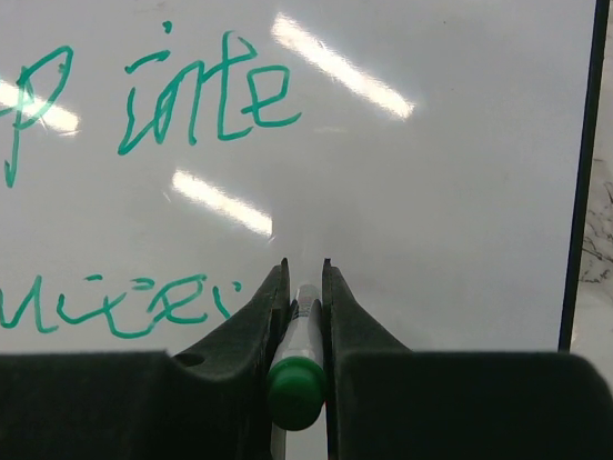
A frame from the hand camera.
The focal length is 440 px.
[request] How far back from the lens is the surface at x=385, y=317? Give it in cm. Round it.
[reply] 20 centimeters.
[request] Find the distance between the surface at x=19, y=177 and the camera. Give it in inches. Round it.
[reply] 8 inches.
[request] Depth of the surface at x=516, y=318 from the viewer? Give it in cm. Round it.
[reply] 20 centimeters.
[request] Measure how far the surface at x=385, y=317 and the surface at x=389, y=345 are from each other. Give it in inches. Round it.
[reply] 5 inches.
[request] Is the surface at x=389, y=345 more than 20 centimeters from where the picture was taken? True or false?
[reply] False.
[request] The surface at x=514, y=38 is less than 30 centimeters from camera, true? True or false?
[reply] True.
